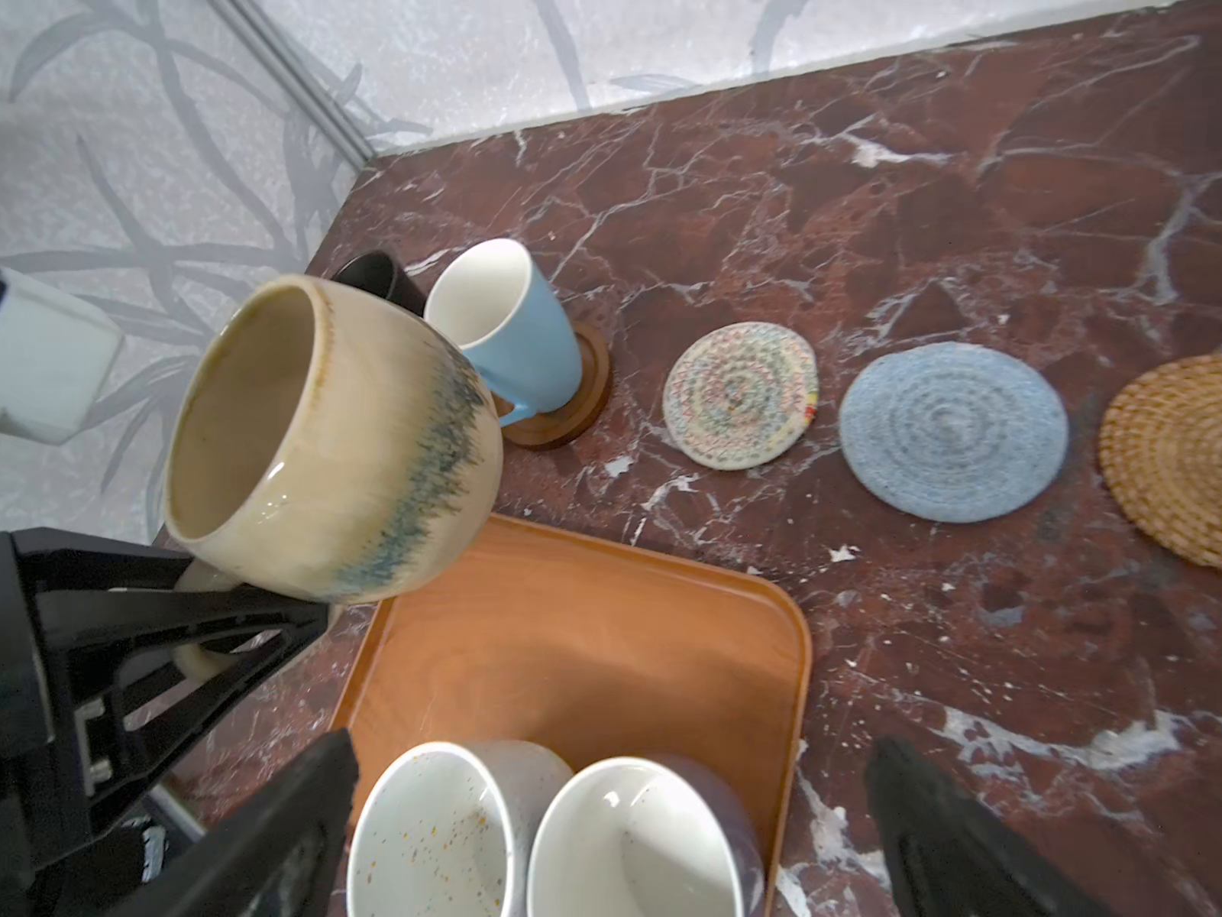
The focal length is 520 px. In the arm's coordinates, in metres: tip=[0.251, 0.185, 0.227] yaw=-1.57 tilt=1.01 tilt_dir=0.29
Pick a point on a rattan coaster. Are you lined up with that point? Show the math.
Rattan coaster: pixel (741, 390)
Spot straight below the gripper: (771, 750)
Offset right in the image ≈ 0.012 m, after correcting for the viewing angle (in raw pixels, the point is left of the landing spot)
Offset up in the image ≈ 0.204 m
Image right, in the arm's axes = (cos(yaw), sin(yaw)) = (cos(-1.57), sin(-1.57)) = (0.001, -1.000)
Image up, in the arm's axes = (-sin(yaw), cos(yaw)) = (1.000, 0.001)
Move = offset right × image right + offset up × image up = 0.012 × (0.001, -1.000) + 0.204 × (1.000, 0.001) = (0.204, -0.012) m
New position = tip + move = (0.251, 0.185) + (0.204, -0.012) = (0.455, 0.173) m
Length of the move = √(0.204² + (-0.012)²) = 0.204 m
Lined up (within 0.02 m)? 0.204 ≥ 0.02, so no
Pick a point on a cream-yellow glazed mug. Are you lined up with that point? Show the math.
Cream-yellow glazed mug: pixel (334, 453)
Spot straight below the gripper: (771, 750)
Offset right in the image ≈ -0.072 m
Offset up in the image ≈ 0.068 m
Image right, in the arm's axes = (cos(yaw), sin(yaw)) = (cos(-1.57), sin(-1.57)) = (0.001, -1.000)
Image up, in the arm's axes = (-sin(yaw), cos(yaw)) = (1.000, 0.001)
Move = offset right × image right + offset up × image up = -0.072 × (0.001, -1.000) + 0.068 × (1.000, 0.001) = (0.068, 0.072) m
New position = tip + move = (0.251, 0.185) + (0.068, 0.072) = (0.319, 0.257) m
Length of the move = √(0.068² + 0.072²) = 0.099 m
Lined up (within 0.02 m)? 0.099 ≥ 0.02, so no
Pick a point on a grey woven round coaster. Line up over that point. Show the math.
Grey woven round coaster: pixel (955, 428)
Spot straight below the gripper: (771, 750)
Offset right in the image ≈ 0.124 m
Offset up in the image ≈ 0.149 m
Image right, in the arm's axes = (cos(yaw), sin(yaw)) = (cos(-1.57), sin(-1.57)) = (0.001, -1.000)
Image up, in the arm's axes = (-sin(yaw), cos(yaw)) = (1.000, 0.001)
Move = offset right × image right + offset up × image up = 0.124 × (0.001, -1.000) + 0.149 × (1.000, 0.001) = (0.149, -0.124) m
New position = tip + move = (0.251, 0.185) + (0.149, -0.124) = (0.400, 0.061) m
Length of the move = √(0.149² + (-0.124)²) = 0.194 m
Lined up already (within 0.02 m)? 0.194 ≥ 0.02, so no
